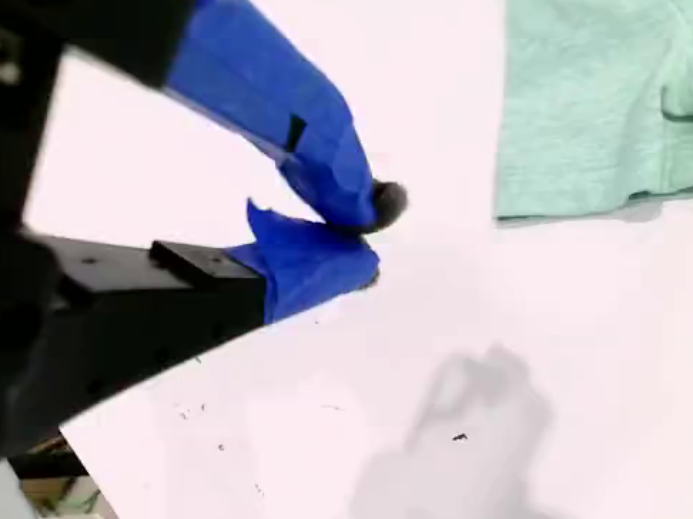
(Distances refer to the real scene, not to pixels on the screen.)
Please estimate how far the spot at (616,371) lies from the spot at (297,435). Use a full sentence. The straight-line distance between the spot at (616,371) and the spot at (297,435) is 0.125 m.
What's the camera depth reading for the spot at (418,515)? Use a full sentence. The estimated depth of the spot at (418,515) from the camera is 0.192 m.
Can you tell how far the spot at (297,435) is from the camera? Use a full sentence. From where the picture was taken, the spot at (297,435) is about 0.236 m away.
